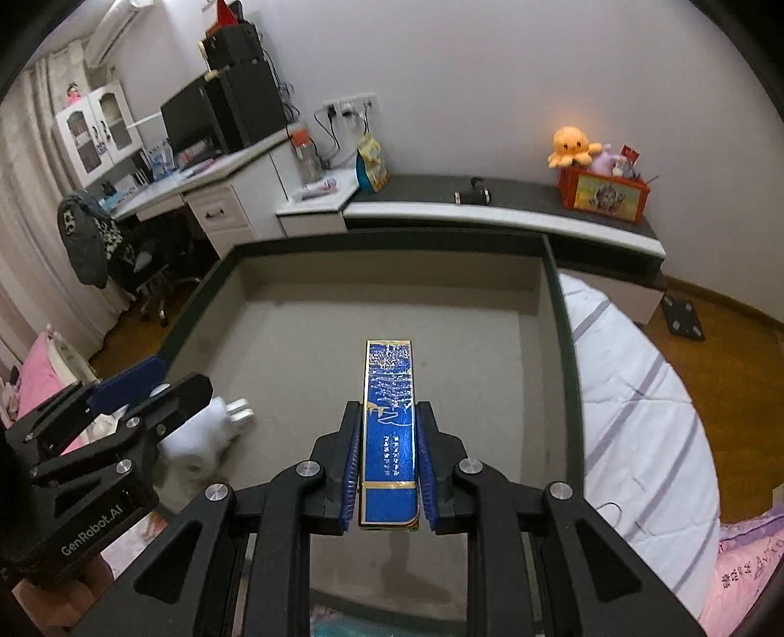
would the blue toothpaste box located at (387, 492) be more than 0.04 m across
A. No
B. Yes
A. No
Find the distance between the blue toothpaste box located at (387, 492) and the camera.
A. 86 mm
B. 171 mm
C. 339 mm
A. 86 mm
